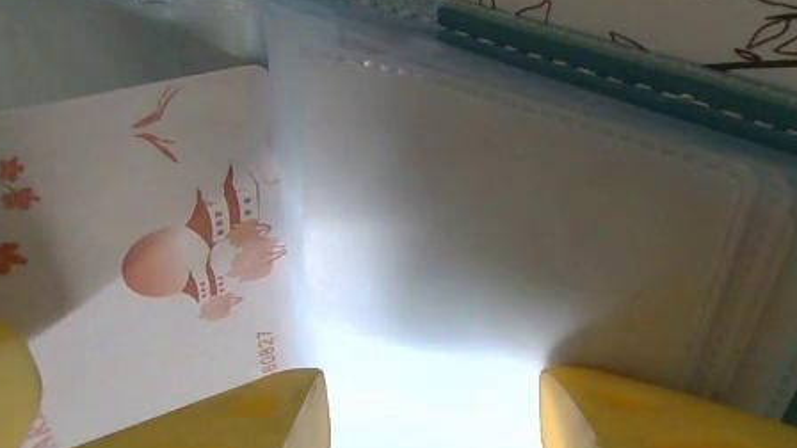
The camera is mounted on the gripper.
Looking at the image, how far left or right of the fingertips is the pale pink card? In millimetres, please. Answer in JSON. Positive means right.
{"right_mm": -44}
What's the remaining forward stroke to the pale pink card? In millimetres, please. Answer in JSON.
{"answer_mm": 9}
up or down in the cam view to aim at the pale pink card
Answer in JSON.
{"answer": "up"}
